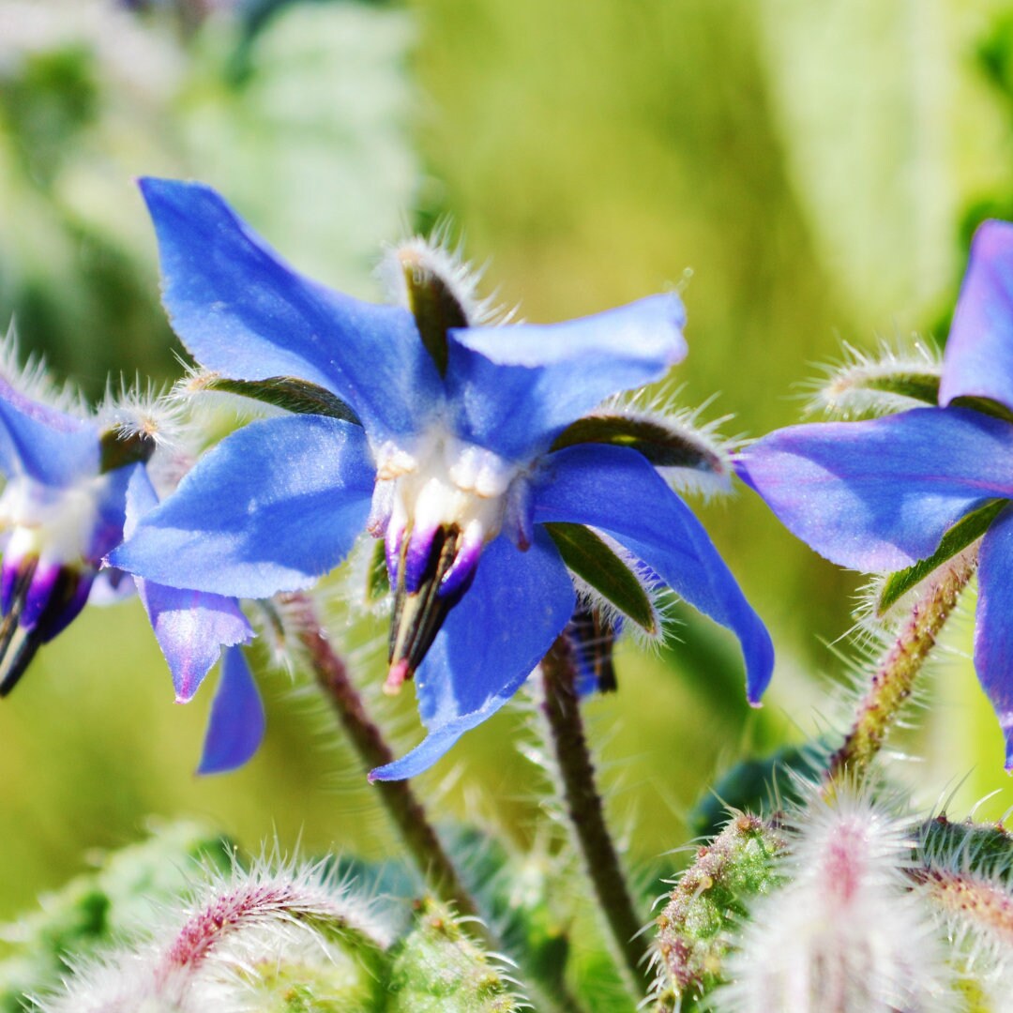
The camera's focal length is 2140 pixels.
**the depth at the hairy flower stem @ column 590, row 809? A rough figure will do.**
about 90 millimeters

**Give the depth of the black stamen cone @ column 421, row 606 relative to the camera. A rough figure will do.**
about 75 millimeters

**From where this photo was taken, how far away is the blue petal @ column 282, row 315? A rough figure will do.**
about 76 millimeters

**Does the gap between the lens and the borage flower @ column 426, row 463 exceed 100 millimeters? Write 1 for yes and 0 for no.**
0

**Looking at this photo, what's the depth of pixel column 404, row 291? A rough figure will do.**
about 78 millimeters

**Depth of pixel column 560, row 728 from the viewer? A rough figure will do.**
about 87 millimeters

